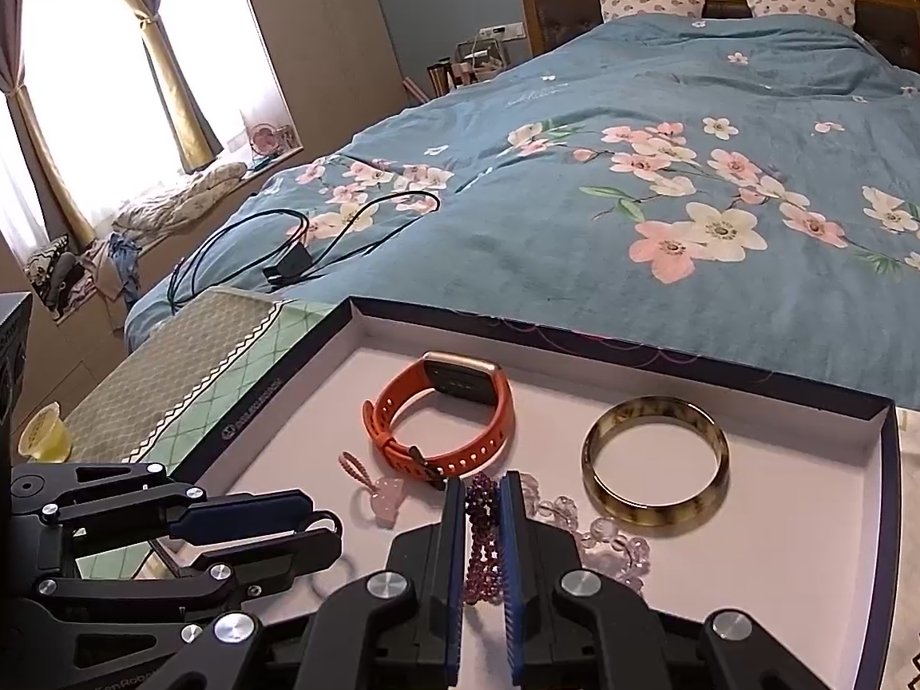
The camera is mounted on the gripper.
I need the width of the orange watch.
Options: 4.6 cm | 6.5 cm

6.5 cm

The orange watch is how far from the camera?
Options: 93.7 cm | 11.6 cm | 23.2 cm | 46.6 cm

23.2 cm

